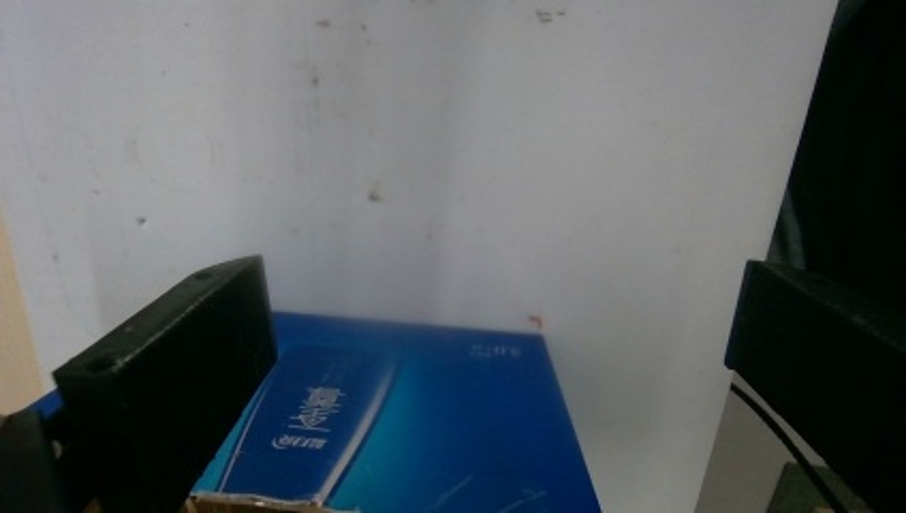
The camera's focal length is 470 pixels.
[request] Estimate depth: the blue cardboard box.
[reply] approx. 21.7 cm
